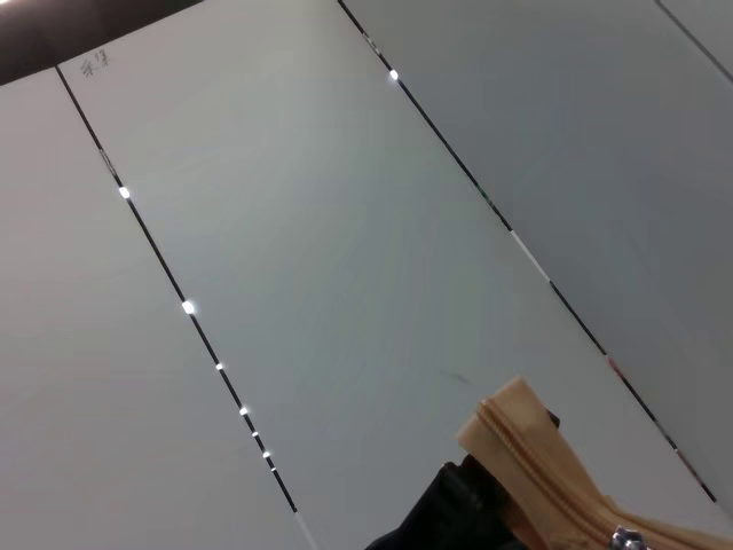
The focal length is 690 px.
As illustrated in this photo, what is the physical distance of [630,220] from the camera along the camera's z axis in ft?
2.319

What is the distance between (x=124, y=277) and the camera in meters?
0.864

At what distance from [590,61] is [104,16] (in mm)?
1540

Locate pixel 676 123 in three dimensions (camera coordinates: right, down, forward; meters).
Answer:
(0.253, -0.129, 0.587)

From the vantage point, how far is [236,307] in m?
0.865

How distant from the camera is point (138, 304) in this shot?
0.853 meters

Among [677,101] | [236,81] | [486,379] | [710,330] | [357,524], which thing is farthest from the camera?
[236,81]

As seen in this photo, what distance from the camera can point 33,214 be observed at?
881mm

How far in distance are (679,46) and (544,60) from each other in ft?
0.564

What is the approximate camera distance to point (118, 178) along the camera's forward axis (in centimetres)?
91.8

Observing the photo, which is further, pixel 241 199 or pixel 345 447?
pixel 241 199

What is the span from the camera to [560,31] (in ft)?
2.155

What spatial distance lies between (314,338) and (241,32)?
48.1cm

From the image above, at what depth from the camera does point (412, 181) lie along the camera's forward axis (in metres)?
0.956

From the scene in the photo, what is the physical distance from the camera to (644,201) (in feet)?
2.212

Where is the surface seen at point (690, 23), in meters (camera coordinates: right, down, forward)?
(0.238, -0.191, 0.528)

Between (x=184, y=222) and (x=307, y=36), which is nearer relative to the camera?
(x=184, y=222)

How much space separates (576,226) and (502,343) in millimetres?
177

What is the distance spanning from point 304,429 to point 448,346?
20.5 cm

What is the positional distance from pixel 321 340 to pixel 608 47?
0.461 metres

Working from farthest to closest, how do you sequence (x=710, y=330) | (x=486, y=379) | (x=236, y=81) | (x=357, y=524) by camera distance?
1. (x=236, y=81)
2. (x=486, y=379)
3. (x=357, y=524)
4. (x=710, y=330)

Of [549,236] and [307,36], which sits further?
[307,36]

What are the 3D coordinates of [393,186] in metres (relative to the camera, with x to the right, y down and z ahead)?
(0.026, -0.124, 0.951)
